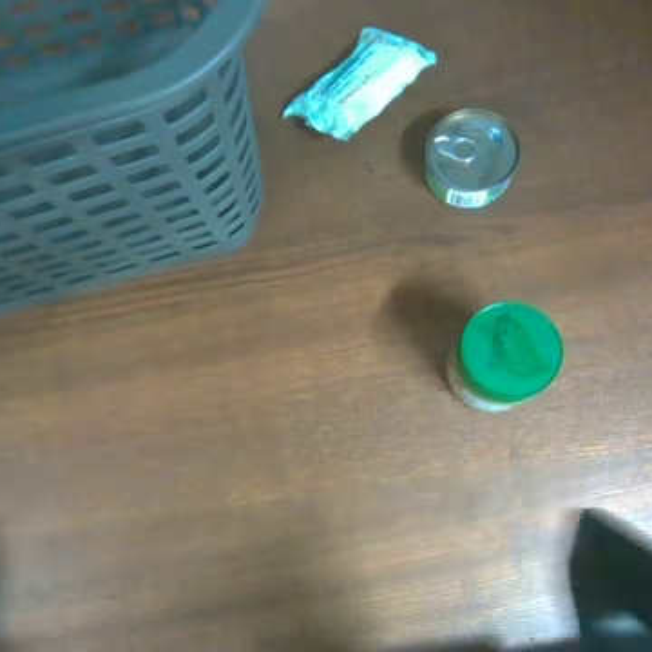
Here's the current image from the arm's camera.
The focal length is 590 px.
### Would the green-lidded jar have to shift to the right or to the left to be centred horizontally in the shot?
left

### Given the small teal-white packet, is the green-lidded jar down or up from it in the picture?
down

### The small teal-white packet stays where it is. Does the green-lidded jar need to be moved left or right to reach it?
left

### if the fingers only open to 4 centimeters, is the green-lidded jar too wide for them? Yes or no?
yes

